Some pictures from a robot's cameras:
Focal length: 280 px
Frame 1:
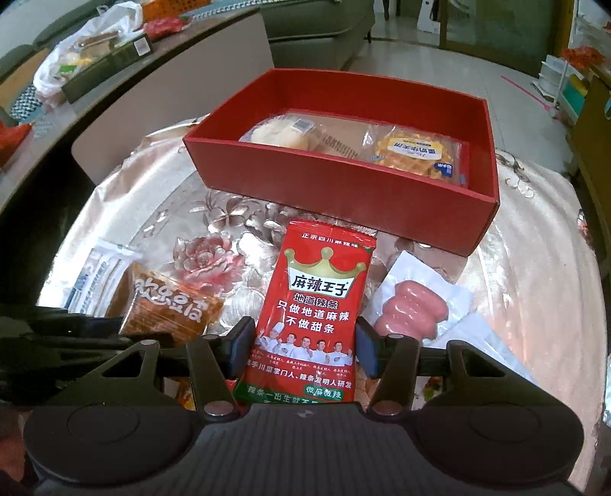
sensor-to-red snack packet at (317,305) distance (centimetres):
13.9
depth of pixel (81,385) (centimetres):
5.1
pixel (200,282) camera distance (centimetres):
23.5
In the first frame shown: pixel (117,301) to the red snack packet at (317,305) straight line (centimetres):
19.8
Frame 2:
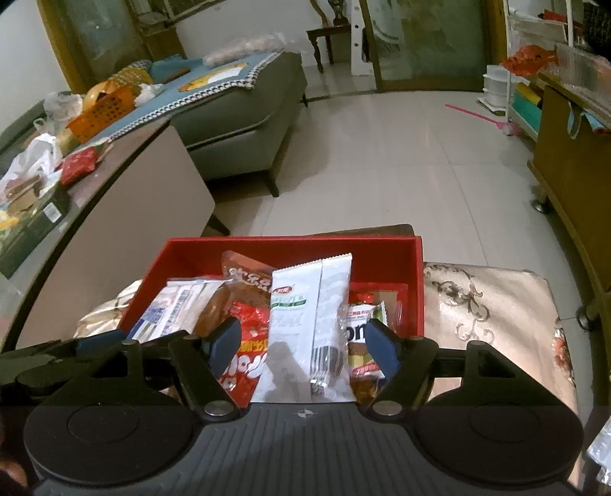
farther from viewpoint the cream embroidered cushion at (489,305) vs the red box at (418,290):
cream embroidered cushion
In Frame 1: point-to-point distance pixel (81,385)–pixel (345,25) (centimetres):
90.9
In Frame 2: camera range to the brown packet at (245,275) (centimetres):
28.0
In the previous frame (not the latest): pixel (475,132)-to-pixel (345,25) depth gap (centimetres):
34.6
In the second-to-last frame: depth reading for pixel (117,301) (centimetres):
22.0
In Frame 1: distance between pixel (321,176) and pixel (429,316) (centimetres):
13.1
